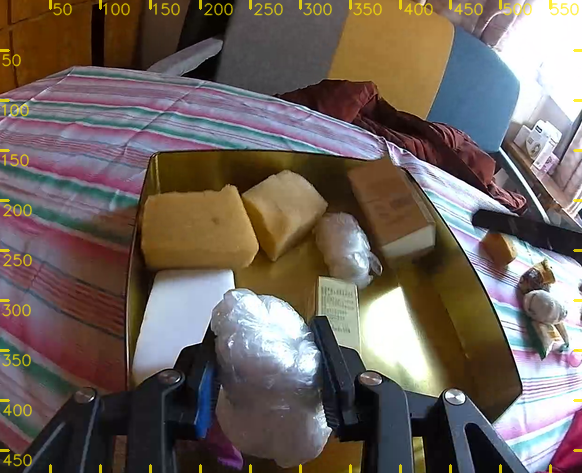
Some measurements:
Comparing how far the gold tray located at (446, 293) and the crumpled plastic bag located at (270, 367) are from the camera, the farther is the gold tray.
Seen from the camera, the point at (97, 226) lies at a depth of 21.8 cm.
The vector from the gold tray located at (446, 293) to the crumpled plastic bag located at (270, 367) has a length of 24.0 cm.
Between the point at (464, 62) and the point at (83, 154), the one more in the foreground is the point at (83, 154).
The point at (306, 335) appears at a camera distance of 10.1 cm.
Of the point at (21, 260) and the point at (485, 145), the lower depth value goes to the point at (21, 260).
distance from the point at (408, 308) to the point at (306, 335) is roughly 18.3 cm
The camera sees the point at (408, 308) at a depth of 24.7 cm.
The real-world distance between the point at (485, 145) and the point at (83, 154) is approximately 123.2 cm.
